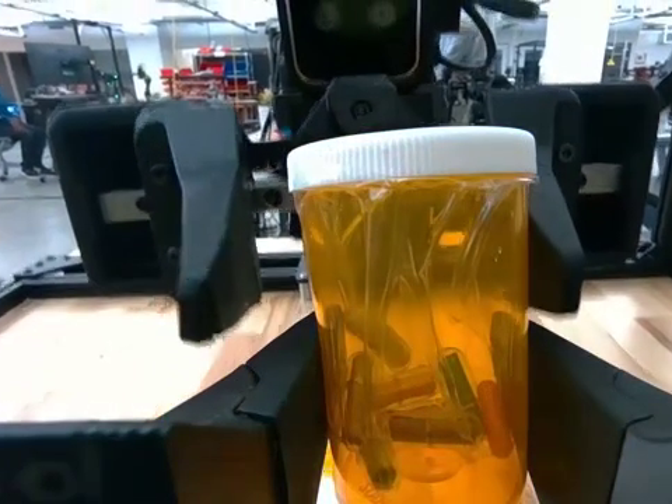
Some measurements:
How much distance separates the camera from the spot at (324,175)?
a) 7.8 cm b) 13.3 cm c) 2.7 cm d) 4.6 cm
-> a
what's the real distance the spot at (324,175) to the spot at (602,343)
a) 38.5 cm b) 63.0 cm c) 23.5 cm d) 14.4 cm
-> a
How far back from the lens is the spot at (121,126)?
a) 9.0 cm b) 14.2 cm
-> b
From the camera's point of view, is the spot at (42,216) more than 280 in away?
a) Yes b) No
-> b
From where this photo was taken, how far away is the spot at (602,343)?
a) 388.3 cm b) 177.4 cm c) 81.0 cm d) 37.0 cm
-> d
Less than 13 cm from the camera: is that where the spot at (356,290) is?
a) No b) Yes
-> b
